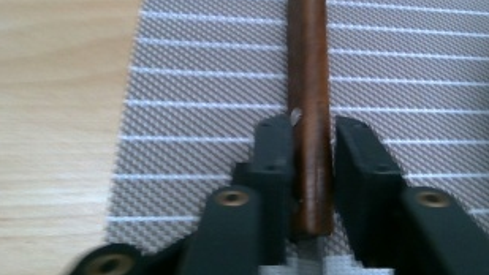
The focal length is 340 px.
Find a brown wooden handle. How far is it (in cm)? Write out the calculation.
Position in the image: (306, 7)
Opposite edges: (288, 103), (328, 102)
Size in pixels = sqrt((328 - 288)^2 + (103 - 102)^2) = 40 px
Actual size: about 1.2 cm
Depth = focal length * actual size / size in pixels = 340 * 1.2 / 40 = 10.2 cm
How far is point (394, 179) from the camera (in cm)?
7.3
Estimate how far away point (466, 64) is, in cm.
14.3
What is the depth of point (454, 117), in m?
0.131
